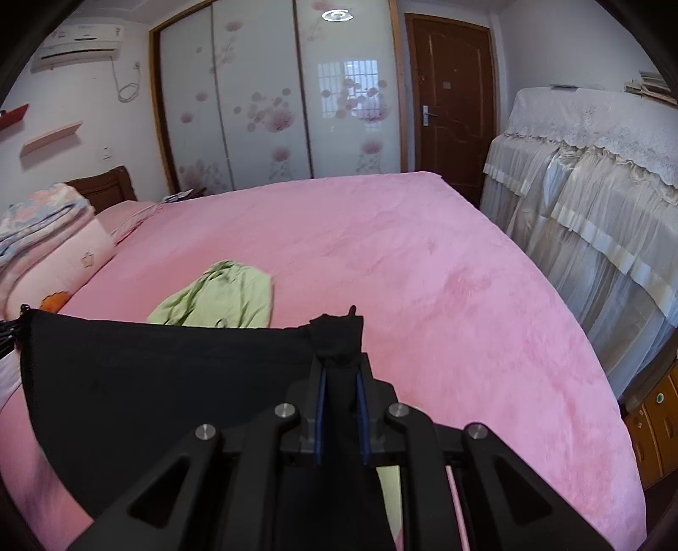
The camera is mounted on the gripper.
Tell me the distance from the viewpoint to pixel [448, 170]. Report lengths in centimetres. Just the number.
231.4
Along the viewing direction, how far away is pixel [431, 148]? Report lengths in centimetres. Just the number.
220.3
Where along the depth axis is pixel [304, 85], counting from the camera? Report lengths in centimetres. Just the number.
146.2
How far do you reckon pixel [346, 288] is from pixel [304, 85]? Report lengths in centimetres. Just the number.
183.1
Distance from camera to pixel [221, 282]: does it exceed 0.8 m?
no
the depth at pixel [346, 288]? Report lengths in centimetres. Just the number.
47.7
